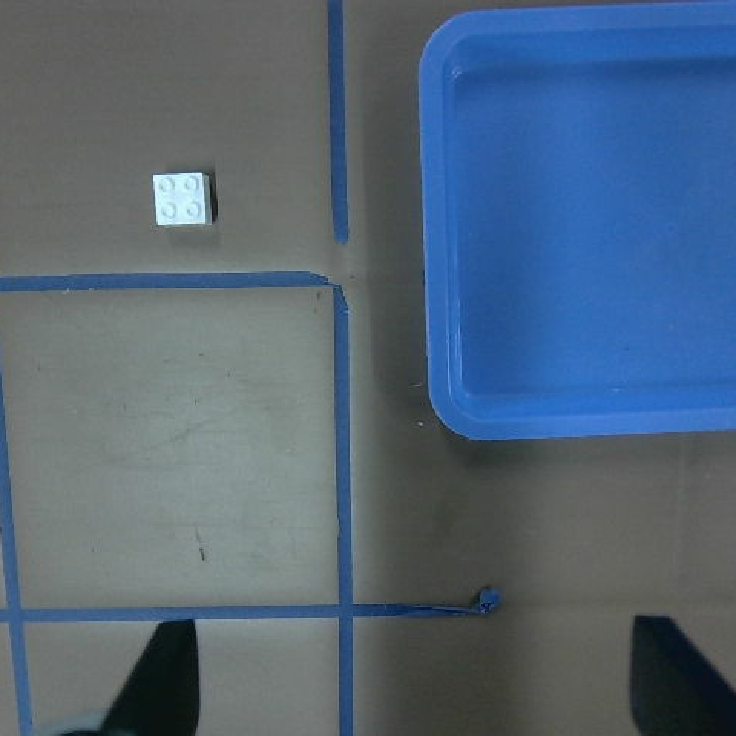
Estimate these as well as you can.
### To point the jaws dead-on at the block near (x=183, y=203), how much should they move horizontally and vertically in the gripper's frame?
13.2cm left, 13.2cm up

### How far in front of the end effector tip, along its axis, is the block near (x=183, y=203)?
31.9cm

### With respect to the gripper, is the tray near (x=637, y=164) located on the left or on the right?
right

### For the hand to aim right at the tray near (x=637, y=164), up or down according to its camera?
up

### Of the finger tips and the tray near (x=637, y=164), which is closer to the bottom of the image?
the finger tips

